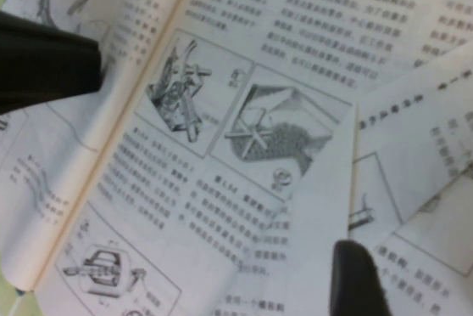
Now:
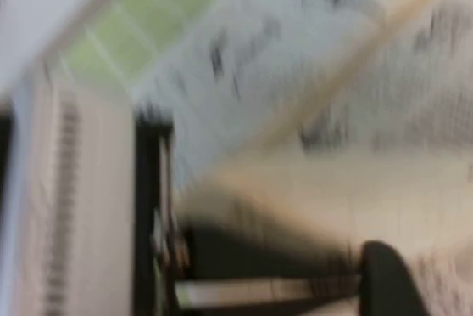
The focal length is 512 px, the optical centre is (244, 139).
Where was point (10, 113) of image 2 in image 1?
moved
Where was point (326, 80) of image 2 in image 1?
[158, 4]
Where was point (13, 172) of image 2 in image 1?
out of view
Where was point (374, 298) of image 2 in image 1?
on the gripper
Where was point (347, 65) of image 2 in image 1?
out of view
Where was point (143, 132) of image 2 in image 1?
out of view
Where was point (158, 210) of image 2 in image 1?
out of view
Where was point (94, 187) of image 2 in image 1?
out of view
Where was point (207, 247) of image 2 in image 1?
out of view
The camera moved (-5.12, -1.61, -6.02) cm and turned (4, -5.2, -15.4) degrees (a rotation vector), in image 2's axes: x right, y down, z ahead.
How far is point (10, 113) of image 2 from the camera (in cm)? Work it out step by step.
Match in image 1: it moved, so can't triangulate
Depth by eye ≈ 10.6 cm
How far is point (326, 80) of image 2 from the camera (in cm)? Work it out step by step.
Match in image 1: (158, 4)
Lens distortion: small
Without the rotation = (158, 4) rotated by (-4, 5.2, 15.4) degrees = (239, 31)
Shift in x = 239 - 326 = -87 px
Pixels from centre = 239 - 244 = -5 px
Depth = (focal length * move right - pixels from centre * move ahead) / shift = (512 * (-5.12) - (-5) * (-6.02)) / (-87) = (-2621.44 - 30.1) / (-87) = -2651.54 / (-87) = 30.5 cm
